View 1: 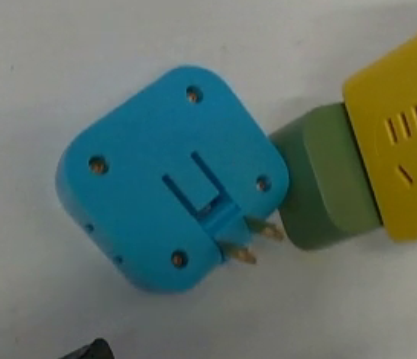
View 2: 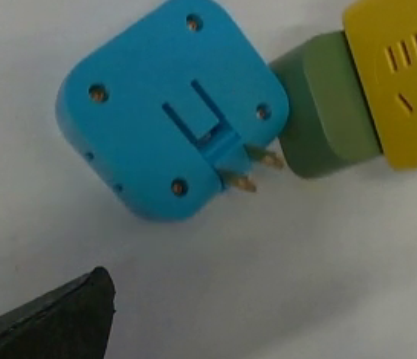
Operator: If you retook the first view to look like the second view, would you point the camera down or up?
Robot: down
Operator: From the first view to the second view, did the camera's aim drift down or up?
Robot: down
